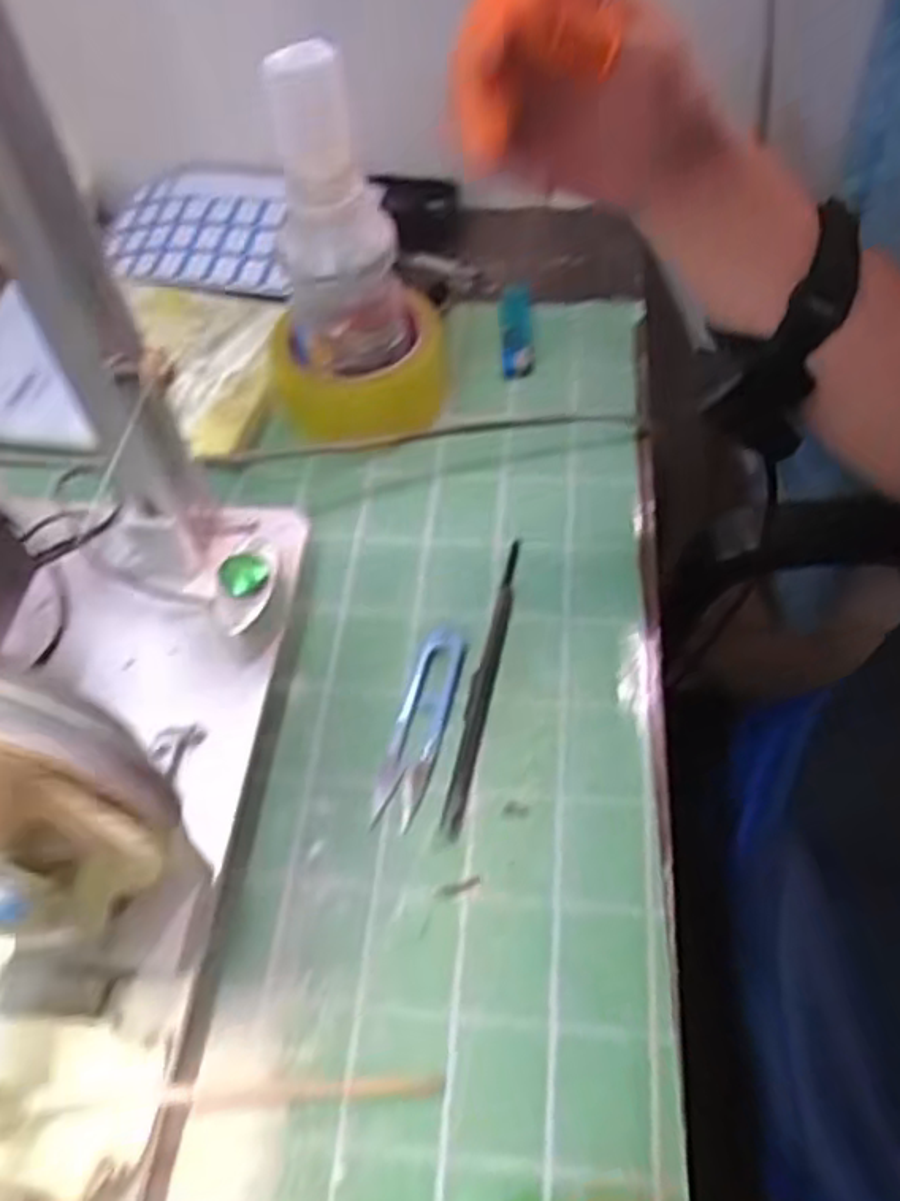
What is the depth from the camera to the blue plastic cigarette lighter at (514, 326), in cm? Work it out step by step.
Edge pixels: (513, 284), (519, 378)
Physical size across the line of sight ≈ 6.1 cm
Size in pixels = sqrt((519 - 513)^2 + (378 - 284)^2) = 94 px
Focal length ≈ 930 px
Depth = focal length * physical size / size in pixels = 930 * 6.1 / 94 = 60.4 cm
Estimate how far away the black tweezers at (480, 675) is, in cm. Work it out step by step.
Edge pixels: (516, 540), (446, 841)
Physical size across the line of sight ≈ 15.0 cm
Size in pixels = sqrt((516 - 446)^2 + (841 - 540)^2) = 309 px
Depth = focal length * physical size / size in pixels = 930 * 15.0 / 309 = 45.1 cm
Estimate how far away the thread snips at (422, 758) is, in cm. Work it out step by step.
Edge pixels: (462, 634), (401, 833)
Physical size across the line of sight ≈ 9.8 cm
Size in pixels = sqrt((462 - 401)^2 + (833 - 634)^2) = 208 px
Depth = focal length * physical size / size in pixels = 930 * 9.8 / 208 = 43.8 cm
